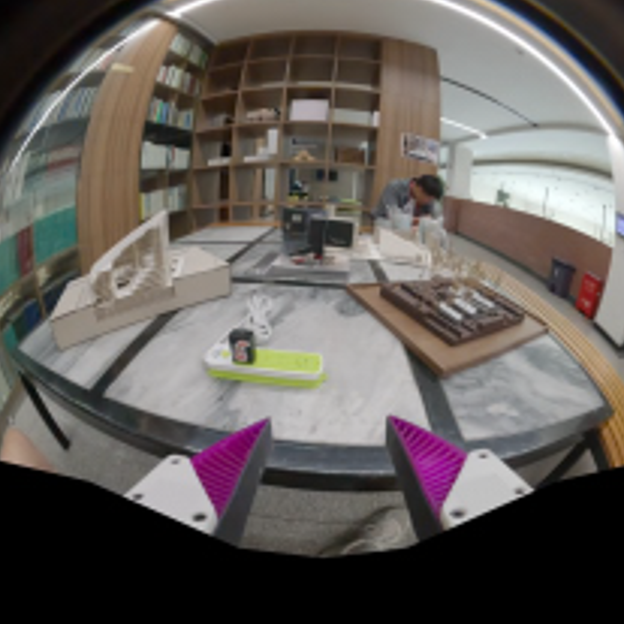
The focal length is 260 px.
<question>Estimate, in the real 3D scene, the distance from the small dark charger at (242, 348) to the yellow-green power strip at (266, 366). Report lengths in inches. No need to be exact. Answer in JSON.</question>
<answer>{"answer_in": 2}</answer>
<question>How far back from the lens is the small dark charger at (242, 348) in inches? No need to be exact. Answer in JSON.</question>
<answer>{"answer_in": 16}</answer>
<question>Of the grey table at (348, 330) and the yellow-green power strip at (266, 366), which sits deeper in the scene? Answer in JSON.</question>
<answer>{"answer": "grey table"}</answer>
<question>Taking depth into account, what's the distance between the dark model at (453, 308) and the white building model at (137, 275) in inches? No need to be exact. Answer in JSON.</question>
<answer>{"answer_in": 32}</answer>
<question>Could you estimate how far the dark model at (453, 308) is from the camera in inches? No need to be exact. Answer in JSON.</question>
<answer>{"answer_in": 24}</answer>
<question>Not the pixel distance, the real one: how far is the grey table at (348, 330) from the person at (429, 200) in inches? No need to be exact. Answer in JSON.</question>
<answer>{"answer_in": 72}</answer>
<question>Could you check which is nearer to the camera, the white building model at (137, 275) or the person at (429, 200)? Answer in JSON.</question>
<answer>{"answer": "white building model"}</answer>
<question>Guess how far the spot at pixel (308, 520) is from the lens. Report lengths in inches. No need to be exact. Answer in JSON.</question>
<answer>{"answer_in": 22}</answer>
